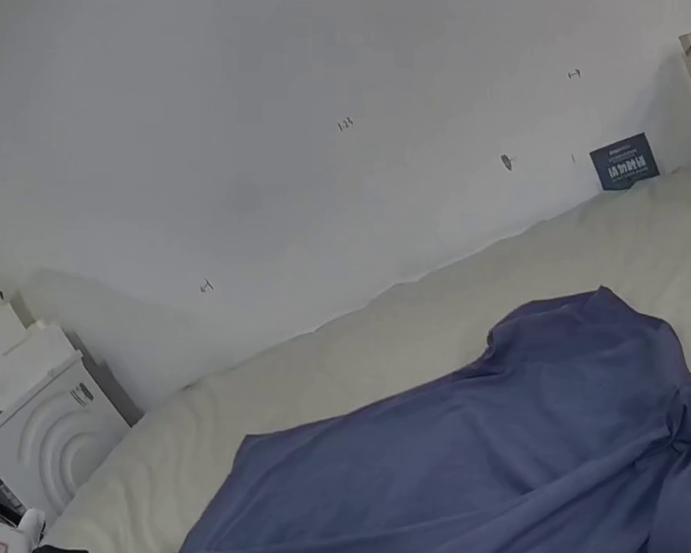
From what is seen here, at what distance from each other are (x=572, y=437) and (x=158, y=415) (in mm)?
1246

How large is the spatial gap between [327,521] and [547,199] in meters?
1.014

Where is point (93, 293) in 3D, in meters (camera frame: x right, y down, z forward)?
(-0.962, 0.023, 1.527)

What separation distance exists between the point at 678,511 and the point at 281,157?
121.6 centimetres

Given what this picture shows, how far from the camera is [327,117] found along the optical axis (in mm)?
1181

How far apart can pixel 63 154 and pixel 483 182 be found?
55.74 inches

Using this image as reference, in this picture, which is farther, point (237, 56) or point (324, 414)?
point (237, 56)

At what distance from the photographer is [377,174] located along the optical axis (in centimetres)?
119.4

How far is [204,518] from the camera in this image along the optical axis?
53.9cm

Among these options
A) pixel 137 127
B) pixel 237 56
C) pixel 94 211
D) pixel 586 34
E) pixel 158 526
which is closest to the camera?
pixel 158 526

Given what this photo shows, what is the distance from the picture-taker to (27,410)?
116.8cm

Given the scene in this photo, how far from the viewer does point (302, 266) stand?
4.308 ft

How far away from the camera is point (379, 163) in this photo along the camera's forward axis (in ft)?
3.882

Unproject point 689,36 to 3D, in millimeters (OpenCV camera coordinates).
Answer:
(839, -695, 816)

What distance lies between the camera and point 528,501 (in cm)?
28.5

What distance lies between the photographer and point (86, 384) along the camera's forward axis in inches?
56.78

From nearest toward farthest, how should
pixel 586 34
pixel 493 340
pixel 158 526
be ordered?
pixel 493 340
pixel 158 526
pixel 586 34

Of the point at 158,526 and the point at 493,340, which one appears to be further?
the point at 158,526

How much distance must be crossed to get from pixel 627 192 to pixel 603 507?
904 mm

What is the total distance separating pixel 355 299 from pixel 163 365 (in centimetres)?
79.2

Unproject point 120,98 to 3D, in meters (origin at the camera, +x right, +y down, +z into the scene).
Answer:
(-0.739, -0.606, 1.286)

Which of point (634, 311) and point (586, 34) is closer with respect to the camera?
point (634, 311)

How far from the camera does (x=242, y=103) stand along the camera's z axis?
1.218 meters
